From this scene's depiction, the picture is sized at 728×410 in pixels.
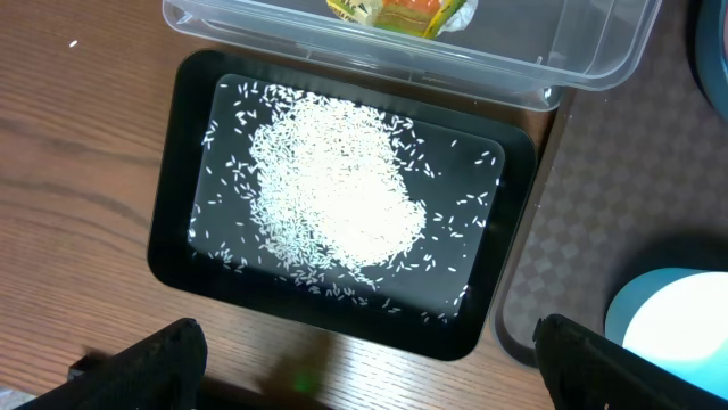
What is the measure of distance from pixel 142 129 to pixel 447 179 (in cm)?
26.5

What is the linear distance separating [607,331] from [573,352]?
11.40 inches

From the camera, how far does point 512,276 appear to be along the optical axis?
0.31 m

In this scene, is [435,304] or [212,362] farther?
[212,362]

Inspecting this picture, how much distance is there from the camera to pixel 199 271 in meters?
0.33

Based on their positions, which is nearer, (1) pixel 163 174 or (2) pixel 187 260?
(1) pixel 163 174

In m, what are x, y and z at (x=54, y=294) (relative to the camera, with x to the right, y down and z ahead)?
(-0.298, 0.085, 0.348)

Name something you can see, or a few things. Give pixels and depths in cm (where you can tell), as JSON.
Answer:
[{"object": "black tray", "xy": [171, 228], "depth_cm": 30.9}, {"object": "wrapper", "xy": [397, 11]}, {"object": "clear tub", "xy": [546, 57]}]

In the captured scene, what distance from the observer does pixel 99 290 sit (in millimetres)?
344

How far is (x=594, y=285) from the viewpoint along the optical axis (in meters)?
0.31

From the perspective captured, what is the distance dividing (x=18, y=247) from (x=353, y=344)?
0.33 m

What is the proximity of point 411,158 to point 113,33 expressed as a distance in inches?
10.74

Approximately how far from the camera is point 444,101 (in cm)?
29.8

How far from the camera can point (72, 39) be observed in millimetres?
312

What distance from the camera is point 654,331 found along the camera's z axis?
311mm

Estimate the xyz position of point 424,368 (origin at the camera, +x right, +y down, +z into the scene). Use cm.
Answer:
(5.3, 14.7, 33.3)

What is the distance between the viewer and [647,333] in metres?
0.31
